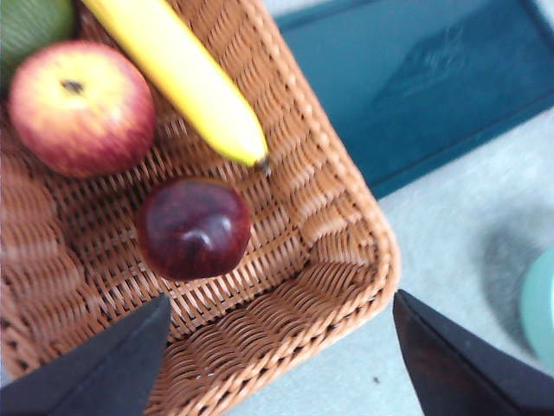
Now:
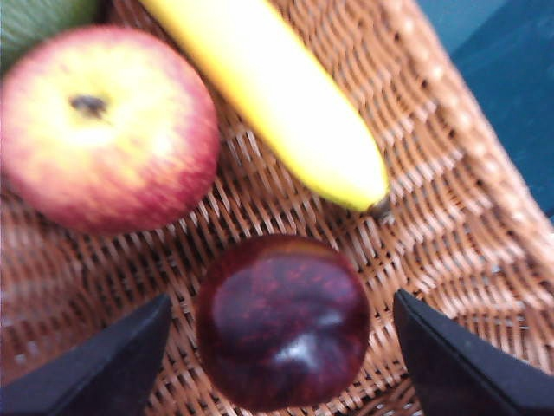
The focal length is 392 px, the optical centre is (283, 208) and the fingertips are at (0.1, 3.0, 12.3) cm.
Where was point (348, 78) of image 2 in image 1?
[245, 83]
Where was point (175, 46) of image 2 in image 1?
[126, 55]
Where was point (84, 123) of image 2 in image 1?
[70, 96]
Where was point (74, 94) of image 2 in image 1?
[64, 79]
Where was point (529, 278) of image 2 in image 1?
[347, 203]
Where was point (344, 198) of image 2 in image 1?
[239, 157]
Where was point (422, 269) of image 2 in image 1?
[296, 210]
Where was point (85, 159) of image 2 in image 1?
[70, 116]
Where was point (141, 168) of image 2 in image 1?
[104, 123]
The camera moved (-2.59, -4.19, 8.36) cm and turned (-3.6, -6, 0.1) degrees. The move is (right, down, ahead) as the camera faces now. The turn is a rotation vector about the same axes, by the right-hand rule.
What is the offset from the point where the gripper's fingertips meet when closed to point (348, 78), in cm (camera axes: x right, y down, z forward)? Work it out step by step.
Match in image 1: (245, 83)
Lens distortion: small
Corrected for the turn = (245, 83) rotated by (3.6, 6, -0.1) degrees = (286, 56)
Disparity in x = 286 - 348 = -62 px
Pixels from centre = 286 - 283 = 3 px
Depth = (focal length * move right - pixels from centre * move ahead) / disparity = (392 * (-2.59) - 3 * 8.36) / (-62) = (-1015.28 - 25.08) / (-62) = -1040.36 / (-62) = 16.8 cm
Right of the camera = (x - centre x) * depth / focal length = (348 - 283) * 16.8 / 392 = 2.8 cm
Down from the camera = (y - centre y) * depth / focal length = (78 - 208) * 16.8 / 392 = -5.6 cm
From the fingertips = (right, down, depth) - fingertips = (2.8, -5.6, 16.8) - (0.1, 3.0, 12.3) = (2.7, -8.6, 4.5) cm
Is that point where the fingertips would close? no
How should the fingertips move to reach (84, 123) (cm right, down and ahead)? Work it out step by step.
Match in image 1: (70, 96)
Lens distortion: small
Corrected for the turn = (70, 96) rotated by (3.6, 6, -0.1) degrees = (117, 75)
Disparity in y = 75 - 123 = -48 px
Pixels from centre = 75 - 208 = -133 px
Depth = (focal length * move down - pixels from centre * move ahead) / disparity = (392 * (-4.19) - (-133) * 8.36) / (-48) = (-1642.48 - (-1111.88)) / (-48) = -530.6 / (-48) = 11.1 cm
Right of the camera = (x - centre x) * depth / focal length = (84 - 283) * 11.1 / 392 = -5.6 cm
Down from the camera = (y - centre y) * depth / focal length = (123 - 208) * 11.1 / 392 = -2.4 cm
From the fingertips = (right, down, depth) - fingertips = (-5.6, -2.4, 11.1) - (0.1, 3.0, 12.3) = (-5.7, -5.4, -1.2) cm
Is that point where the fingertips would close? no
